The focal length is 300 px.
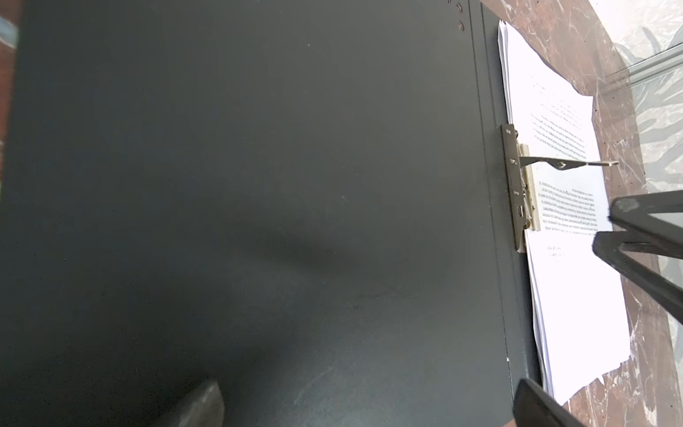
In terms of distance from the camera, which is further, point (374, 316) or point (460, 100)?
point (460, 100)

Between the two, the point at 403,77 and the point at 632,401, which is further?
the point at 632,401

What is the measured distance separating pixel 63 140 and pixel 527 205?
266mm

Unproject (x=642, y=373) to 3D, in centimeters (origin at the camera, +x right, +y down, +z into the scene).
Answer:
(40.4, 20.1, 35.4)

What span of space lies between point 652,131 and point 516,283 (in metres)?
0.710

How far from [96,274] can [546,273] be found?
281 mm

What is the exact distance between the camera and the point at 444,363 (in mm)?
156

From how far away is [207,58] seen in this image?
11.7cm

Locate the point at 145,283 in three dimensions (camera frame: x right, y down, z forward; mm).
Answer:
(-59, 20, 94)

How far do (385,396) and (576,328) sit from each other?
9.06 inches

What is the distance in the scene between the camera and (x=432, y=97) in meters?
0.192

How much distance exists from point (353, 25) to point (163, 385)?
17.0 cm

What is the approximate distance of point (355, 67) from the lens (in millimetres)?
158

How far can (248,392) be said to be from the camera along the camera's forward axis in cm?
10.3

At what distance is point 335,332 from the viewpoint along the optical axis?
0.125 m

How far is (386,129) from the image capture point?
0.534ft

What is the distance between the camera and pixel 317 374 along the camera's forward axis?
0.118 metres

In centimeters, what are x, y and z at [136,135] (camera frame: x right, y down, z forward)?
(-6.4, -2.3, 10.1)

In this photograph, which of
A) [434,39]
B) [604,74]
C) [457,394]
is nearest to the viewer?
[457,394]

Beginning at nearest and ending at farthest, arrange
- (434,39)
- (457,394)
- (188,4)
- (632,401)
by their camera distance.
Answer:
(188,4) → (457,394) → (434,39) → (632,401)

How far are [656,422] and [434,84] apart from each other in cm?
53.6

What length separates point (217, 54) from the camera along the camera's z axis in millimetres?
120
